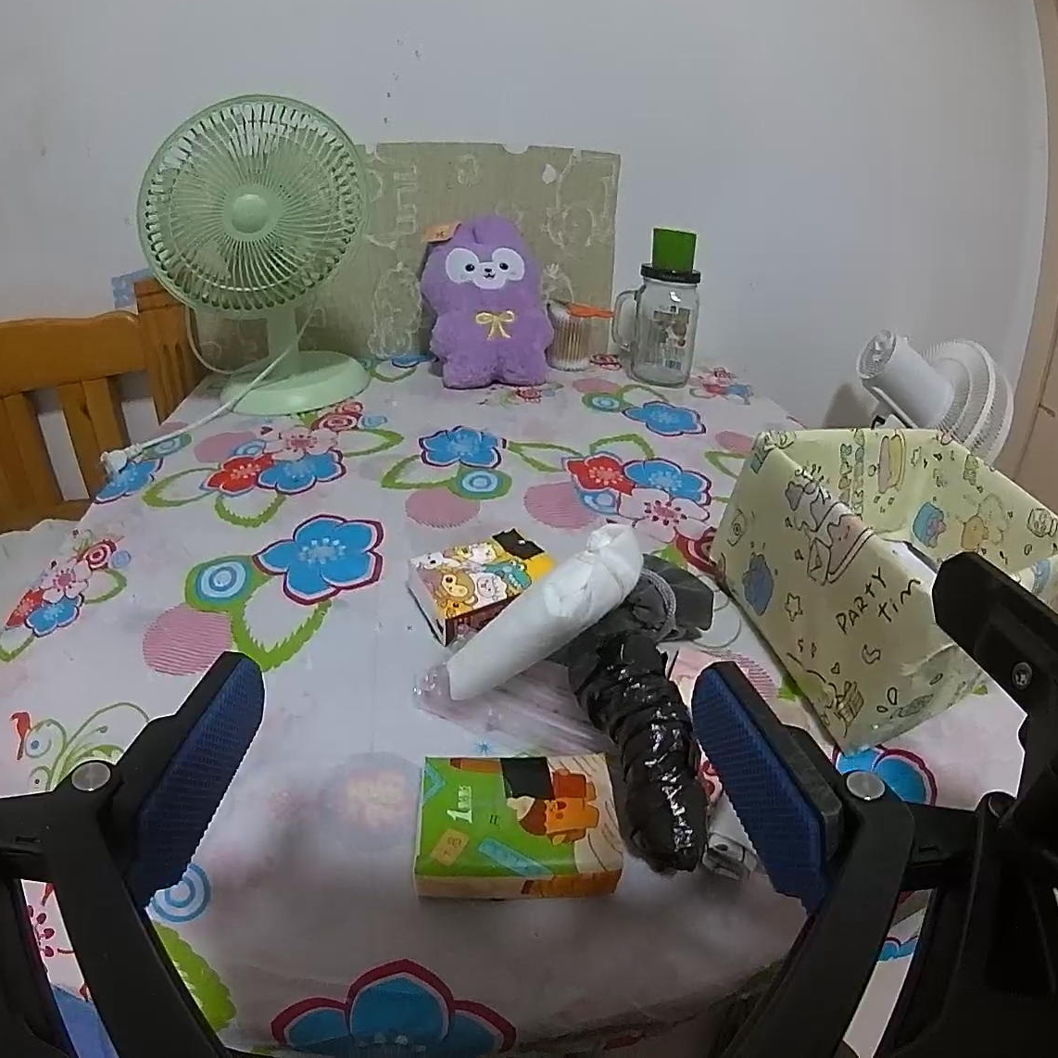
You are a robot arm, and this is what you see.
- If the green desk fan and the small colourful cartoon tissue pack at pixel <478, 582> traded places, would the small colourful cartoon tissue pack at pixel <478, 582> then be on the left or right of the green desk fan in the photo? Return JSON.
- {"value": "left"}
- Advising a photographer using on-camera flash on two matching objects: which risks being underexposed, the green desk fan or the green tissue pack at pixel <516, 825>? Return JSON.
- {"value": "the green desk fan"}
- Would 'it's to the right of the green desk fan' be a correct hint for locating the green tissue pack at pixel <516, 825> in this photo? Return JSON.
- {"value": "yes"}
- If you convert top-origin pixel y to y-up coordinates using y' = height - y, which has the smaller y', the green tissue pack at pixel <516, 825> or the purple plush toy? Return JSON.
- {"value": "the green tissue pack"}
